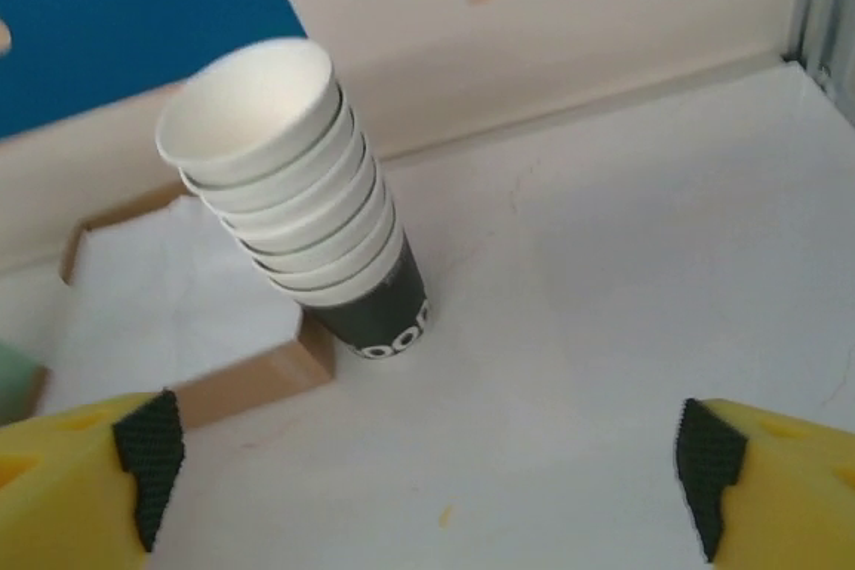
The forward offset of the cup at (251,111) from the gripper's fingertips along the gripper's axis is 0.224 metres.
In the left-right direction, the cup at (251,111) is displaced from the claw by 0.092 metres to the left.
